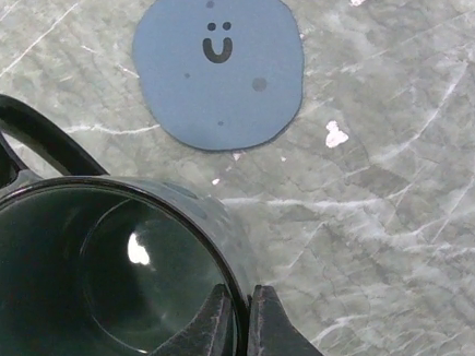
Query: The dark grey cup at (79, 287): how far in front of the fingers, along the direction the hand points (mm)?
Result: 22 millimeters
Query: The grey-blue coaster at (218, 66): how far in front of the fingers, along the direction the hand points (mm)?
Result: 131 millimeters
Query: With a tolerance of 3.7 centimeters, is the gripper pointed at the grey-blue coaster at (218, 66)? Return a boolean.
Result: true
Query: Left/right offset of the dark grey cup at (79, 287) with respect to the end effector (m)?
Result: left: 0.068 meters
